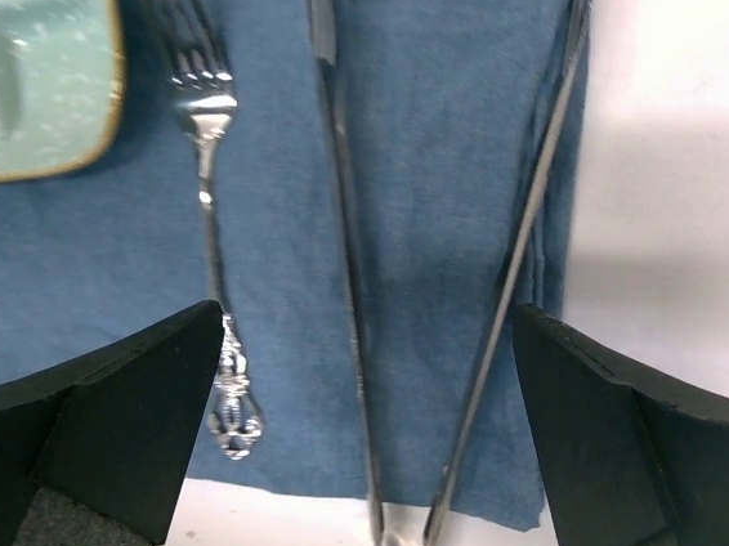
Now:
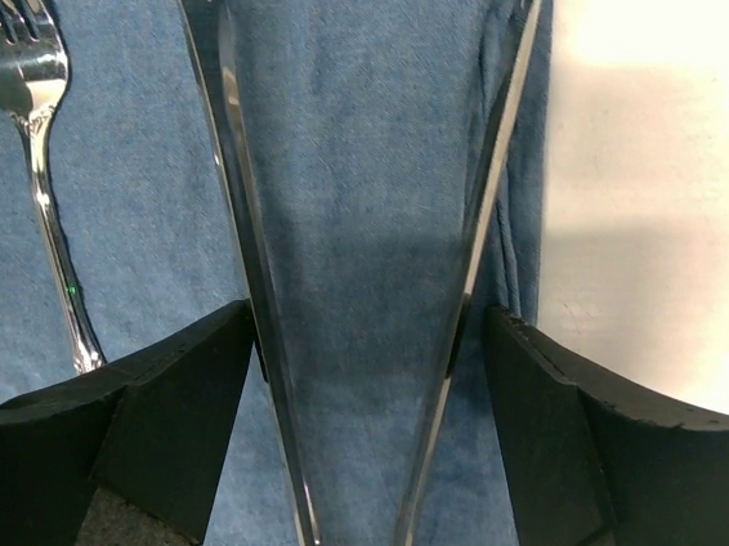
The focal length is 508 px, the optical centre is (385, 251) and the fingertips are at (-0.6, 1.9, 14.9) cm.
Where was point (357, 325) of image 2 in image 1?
[422, 305]
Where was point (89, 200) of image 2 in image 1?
[239, 199]
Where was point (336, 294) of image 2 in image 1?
[409, 280]
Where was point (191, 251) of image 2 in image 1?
[308, 241]
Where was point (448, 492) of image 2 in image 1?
[486, 446]
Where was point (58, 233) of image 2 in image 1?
[213, 223]
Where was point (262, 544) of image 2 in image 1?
[336, 477]
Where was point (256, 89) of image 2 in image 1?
[365, 125]
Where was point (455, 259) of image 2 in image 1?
[500, 259]
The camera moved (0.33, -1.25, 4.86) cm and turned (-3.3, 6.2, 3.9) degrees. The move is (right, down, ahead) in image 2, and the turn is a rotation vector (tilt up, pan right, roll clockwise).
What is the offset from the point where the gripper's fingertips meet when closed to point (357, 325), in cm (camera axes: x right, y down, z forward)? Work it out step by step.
Match in image 1: (422, 305)
Lens distortion: small
Corrected for the turn = (422, 305) rotated by (3.3, -6.2, -3.9) degrees = (370, 275)
Disparity in y = 275 − 325 = -50 px
Pixels from centre = 275 − 251 = 24 px
Depth = (focal length × move down − pixels from centre × move ahead) ÷ disparity = (508 × (-1.25) − 24 × 4.86) ÷ (-50) = (-635 − 116.64) ÷ (-50) = -751.64 ÷ (-50) = 15.0 cm
Right of the camera = (x − centre x) × depth ÷ focal length = (357 − 385) × 15.0 ÷ 508 = -0.8 cm
Down from the camera = (y − centre y) × depth ÷ focal length = (325 − 251) × 15.0 ÷ 508 = 2.2 cm
From the fingertips = (right, down, depth) − fingertips = (-0.8, 2.2, 15.0) − (-0.6, 1.9, 14.9) = (-0.2, 0.3, 0.1) cm
Is that point where the fingertips would close? yes
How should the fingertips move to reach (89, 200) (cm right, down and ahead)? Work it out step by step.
Match in image 1: (239, 199)
Lens distortion: small
Corrected for the turn = (239, 199) rotated by (3.3, -6.2, -3.9) degrees = (172, 179)
Disparity in x = 172 − 89 = 83 px
Pixels from centre = 172 − 385 = -213 px
Depth = (focal length × move right − pixels from centre × move ahead) ÷ disparity = (508 × 0.33 − (-213) × 4.86) ÷ 83 = (167.64 − (-1035.18)) ÷ 83 = 1202.82 ÷ 83 = 14.5 cm
Right of the camera = (x − centre x) × depth ÷ focal length = (89 − 385) × 14.5 ÷ 508 = -8.4 cm
Down from the camera = (y − centre y) × depth ÷ focal length = (200 − 251) × 14.5 ÷ 508 = -1.5 cm
From the fingertips = (right, down, depth) − fingertips = (-8.4, -1.5, 14.5) − (-0.6, 1.9, 14.9) = (-7.8, -3.4, -0.4) cm
Is that point where the fingertips would close? no
